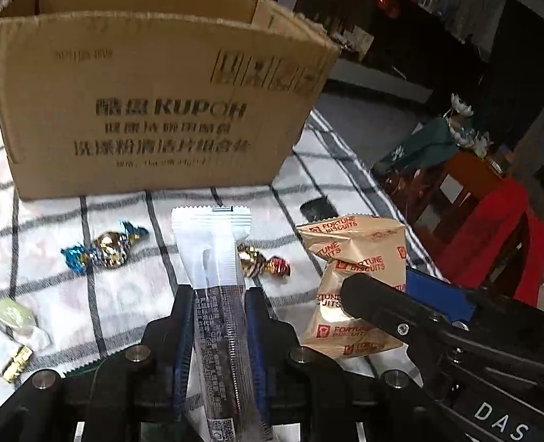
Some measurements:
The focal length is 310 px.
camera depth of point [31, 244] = 17.5 centimeters.
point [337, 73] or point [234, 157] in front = Point [234, 157].
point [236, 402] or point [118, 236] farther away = Point [118, 236].
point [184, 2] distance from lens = 24.1 centimeters.
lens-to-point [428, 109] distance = 325.4 centimeters.
